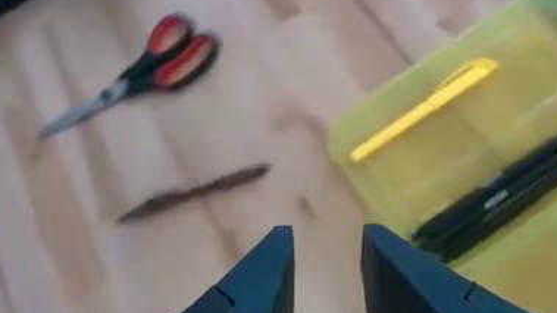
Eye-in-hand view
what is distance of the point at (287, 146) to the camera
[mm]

Depth: 403 millimeters.

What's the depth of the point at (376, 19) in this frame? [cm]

Roughly 42.5 centimeters from the viewpoint.

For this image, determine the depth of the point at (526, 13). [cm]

39.1 centimeters from the camera.

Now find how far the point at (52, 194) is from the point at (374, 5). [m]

Estimated: 0.338 meters.

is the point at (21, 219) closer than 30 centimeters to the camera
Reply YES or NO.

NO.

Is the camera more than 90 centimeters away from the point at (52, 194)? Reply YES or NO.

NO.

